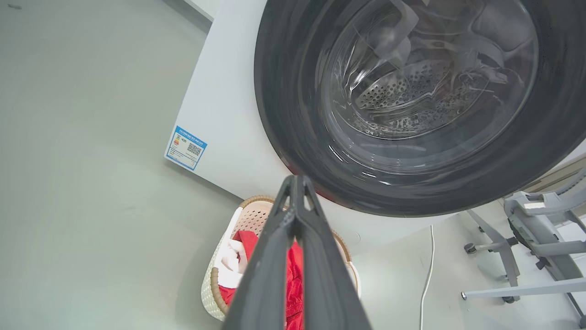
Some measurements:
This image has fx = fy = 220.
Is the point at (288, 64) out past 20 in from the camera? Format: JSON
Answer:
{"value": false}
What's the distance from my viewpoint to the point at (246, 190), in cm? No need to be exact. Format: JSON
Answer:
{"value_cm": 55}
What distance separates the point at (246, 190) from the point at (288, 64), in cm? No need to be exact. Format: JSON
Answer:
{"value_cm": 33}
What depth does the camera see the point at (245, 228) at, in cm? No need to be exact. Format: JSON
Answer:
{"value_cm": 51}
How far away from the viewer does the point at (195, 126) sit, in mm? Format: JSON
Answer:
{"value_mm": 434}
